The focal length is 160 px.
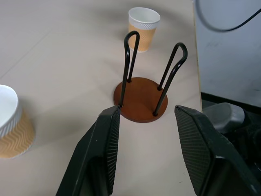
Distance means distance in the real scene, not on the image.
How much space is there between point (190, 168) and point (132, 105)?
21.7 cm

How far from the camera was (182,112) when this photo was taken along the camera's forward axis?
9.3cm

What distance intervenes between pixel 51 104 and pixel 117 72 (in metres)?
0.147

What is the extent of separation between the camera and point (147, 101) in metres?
0.302

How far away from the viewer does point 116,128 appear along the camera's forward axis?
8.4 centimetres

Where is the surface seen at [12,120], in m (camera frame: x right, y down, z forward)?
(-0.130, 0.024, 0.174)

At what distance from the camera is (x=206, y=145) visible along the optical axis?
6.3 cm

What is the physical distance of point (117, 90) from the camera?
0.314 metres

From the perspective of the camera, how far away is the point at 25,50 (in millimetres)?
363

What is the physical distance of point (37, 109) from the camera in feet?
0.919

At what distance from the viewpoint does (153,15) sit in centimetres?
37.0

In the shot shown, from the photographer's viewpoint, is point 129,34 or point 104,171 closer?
point 104,171

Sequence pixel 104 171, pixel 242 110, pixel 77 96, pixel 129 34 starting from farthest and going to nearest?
pixel 242 110, pixel 77 96, pixel 129 34, pixel 104 171

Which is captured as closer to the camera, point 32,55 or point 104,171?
point 104,171

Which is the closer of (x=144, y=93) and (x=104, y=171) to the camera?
(x=104, y=171)

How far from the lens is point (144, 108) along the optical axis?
292mm

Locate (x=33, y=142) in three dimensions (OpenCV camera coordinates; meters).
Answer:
(-0.151, 0.068, 0.249)

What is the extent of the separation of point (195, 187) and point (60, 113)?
0.258 m

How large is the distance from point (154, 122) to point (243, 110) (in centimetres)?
28.5

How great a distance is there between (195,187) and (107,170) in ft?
0.139

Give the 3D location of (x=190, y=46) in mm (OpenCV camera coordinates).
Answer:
(165, -146, 442)

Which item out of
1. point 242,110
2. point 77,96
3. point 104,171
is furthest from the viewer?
point 242,110

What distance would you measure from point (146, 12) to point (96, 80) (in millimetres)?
199
